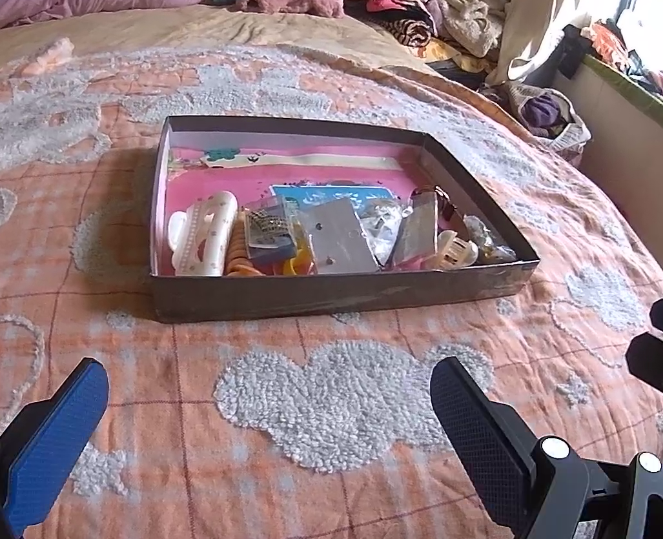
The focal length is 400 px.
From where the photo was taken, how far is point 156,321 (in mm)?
223

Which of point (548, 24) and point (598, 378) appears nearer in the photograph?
point (598, 378)

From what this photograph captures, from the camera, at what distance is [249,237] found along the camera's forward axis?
0.256 metres

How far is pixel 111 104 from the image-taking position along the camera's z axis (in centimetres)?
42.8

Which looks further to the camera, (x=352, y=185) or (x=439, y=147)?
(x=439, y=147)

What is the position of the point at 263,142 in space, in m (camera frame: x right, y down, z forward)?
(-0.070, -0.133, 0.400)

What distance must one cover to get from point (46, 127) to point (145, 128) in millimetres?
130

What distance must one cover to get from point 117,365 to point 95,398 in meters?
0.119

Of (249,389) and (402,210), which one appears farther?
(402,210)

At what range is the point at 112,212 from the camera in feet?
0.938

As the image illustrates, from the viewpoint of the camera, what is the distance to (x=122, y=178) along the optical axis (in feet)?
1.052

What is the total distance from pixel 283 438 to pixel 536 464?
154mm

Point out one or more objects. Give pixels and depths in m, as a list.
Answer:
- blanket (281, 496): 0.175 m
- clip (203, 237): 0.243 m

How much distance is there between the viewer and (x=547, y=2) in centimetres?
130.8

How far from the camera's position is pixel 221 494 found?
0.168 meters

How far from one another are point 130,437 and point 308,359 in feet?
0.377

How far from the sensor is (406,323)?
28.4 cm

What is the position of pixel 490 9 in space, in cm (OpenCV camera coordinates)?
(81.1, -120.0, 148.9)
